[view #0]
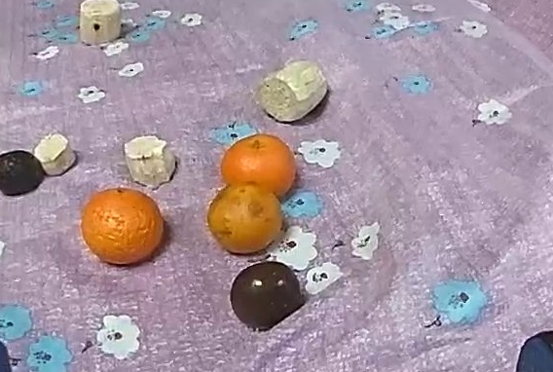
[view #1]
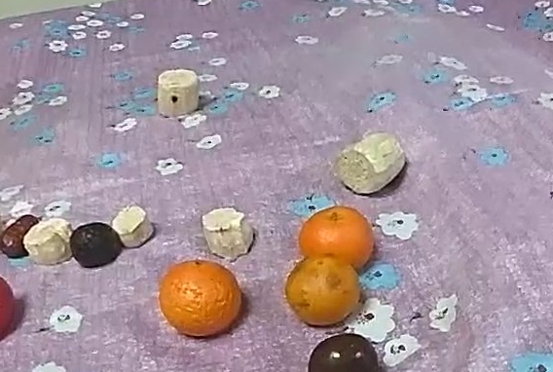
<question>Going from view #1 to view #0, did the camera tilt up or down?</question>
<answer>Down</answer>
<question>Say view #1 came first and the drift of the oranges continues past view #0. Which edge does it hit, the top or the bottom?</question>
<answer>The top</answer>
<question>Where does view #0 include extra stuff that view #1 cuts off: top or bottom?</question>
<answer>Bottom</answer>
